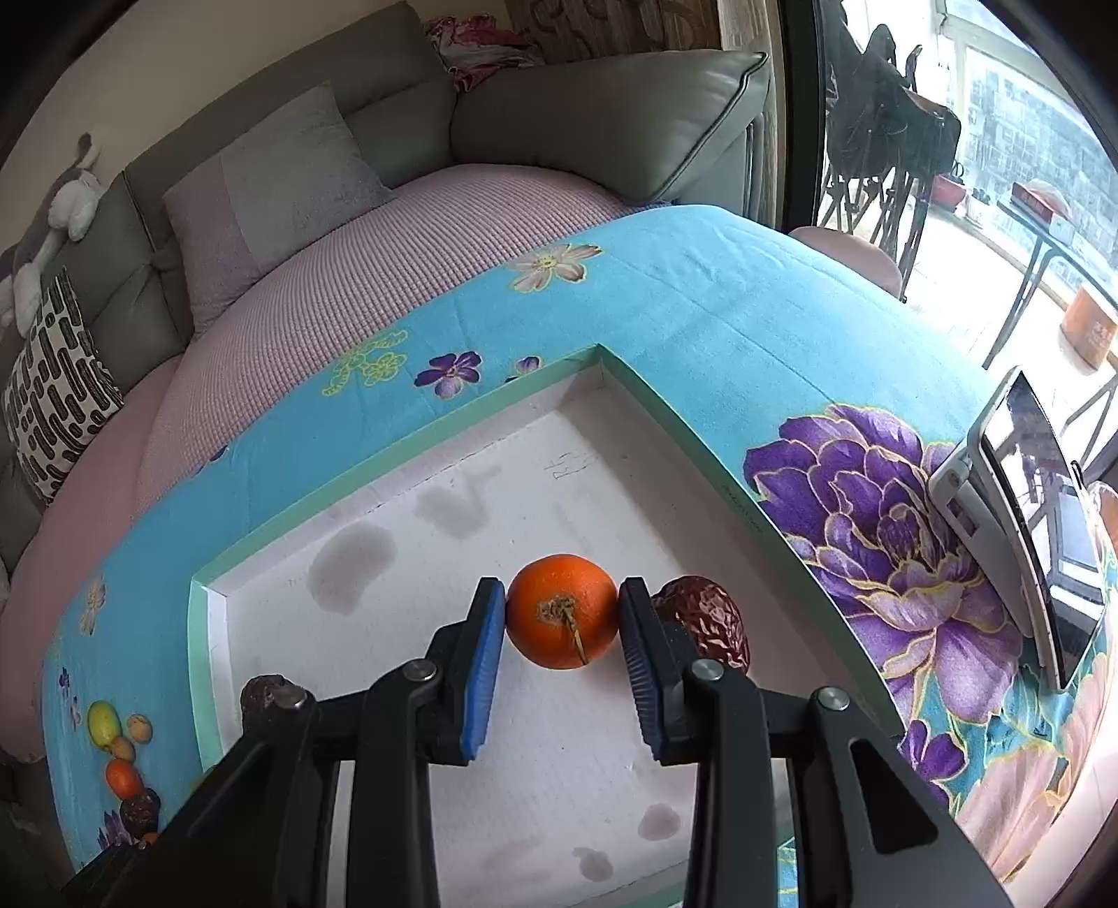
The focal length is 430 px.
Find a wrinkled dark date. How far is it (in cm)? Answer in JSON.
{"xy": [692, 600], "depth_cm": 13.9}
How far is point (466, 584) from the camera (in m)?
0.192
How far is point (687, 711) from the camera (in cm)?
7.2
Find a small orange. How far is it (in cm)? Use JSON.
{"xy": [560, 612], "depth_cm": 11.5}
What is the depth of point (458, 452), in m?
0.229
